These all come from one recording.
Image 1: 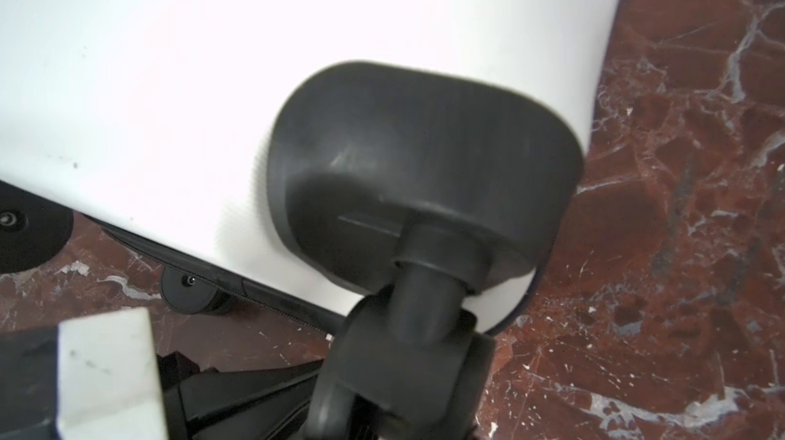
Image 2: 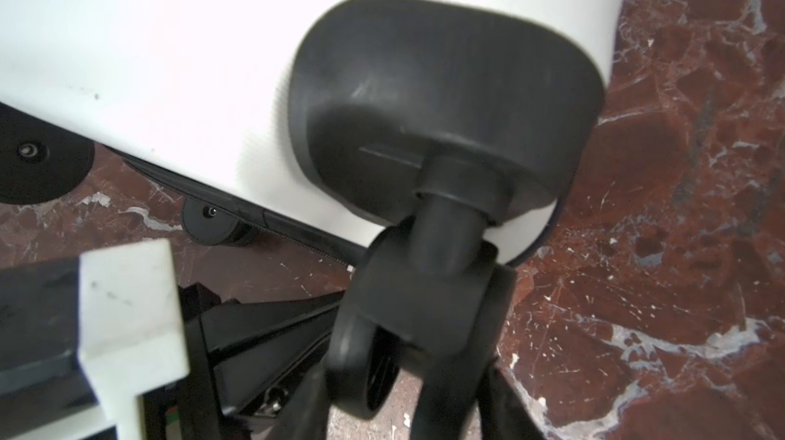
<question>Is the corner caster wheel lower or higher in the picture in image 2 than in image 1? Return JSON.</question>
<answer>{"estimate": "higher"}</answer>
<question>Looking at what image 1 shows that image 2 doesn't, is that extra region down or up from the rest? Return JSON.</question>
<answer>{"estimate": "up"}</answer>
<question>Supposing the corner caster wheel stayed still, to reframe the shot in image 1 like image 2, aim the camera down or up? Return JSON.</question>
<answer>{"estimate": "down"}</answer>
